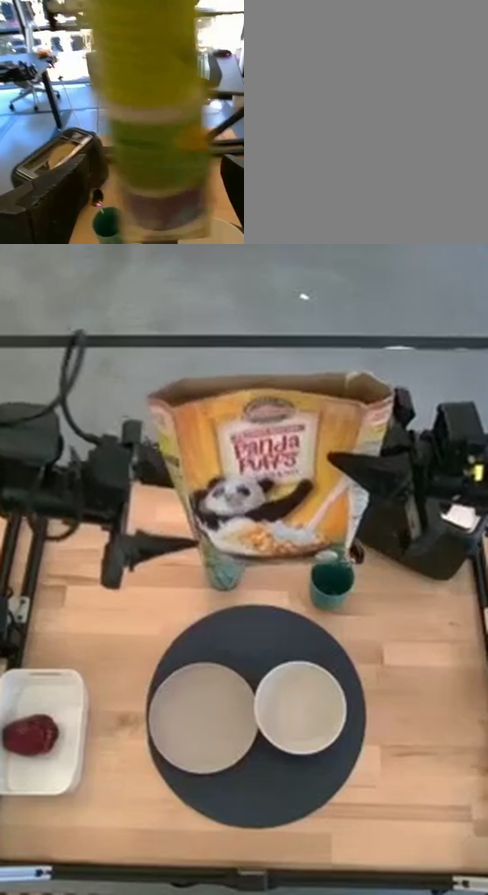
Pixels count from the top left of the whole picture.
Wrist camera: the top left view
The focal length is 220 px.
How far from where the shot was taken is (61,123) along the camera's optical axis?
2699 mm

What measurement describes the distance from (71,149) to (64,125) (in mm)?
2145

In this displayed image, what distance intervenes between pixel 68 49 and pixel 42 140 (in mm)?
1599

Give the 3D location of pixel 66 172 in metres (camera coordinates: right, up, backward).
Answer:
(-0.021, -0.019, -0.084)

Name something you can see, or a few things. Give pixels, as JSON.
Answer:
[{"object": "box", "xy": [148, 101]}]

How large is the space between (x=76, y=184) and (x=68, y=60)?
3625 mm

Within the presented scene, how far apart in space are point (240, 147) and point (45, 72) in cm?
209.6

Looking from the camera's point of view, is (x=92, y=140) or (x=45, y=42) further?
(x=45, y=42)

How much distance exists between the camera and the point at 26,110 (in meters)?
3.155

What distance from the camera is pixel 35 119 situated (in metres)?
2.920

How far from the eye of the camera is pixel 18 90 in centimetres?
374.0

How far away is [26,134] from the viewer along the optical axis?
8.718 feet

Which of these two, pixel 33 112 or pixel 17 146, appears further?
pixel 33 112

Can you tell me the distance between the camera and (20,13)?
3175 millimetres

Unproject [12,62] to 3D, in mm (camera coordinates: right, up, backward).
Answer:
(-1046, 568, -2151)

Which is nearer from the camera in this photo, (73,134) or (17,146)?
(73,134)

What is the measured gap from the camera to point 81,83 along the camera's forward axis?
354.6cm

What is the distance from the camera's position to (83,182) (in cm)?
10.0
